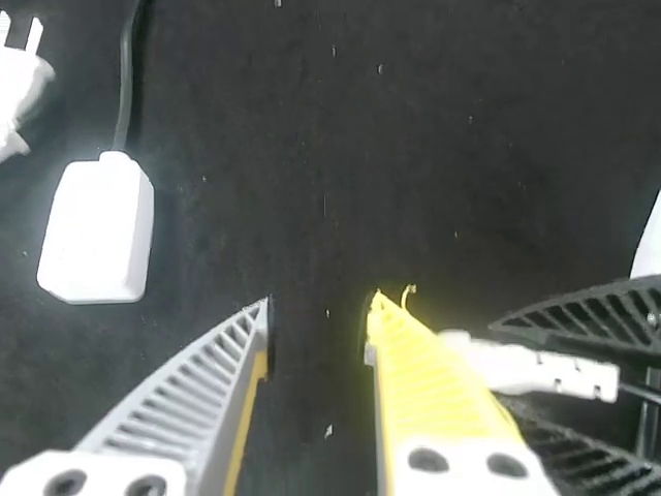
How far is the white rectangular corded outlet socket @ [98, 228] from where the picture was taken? 15.3 centimeters.
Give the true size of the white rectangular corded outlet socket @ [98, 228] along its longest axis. 5.3 centimeters.
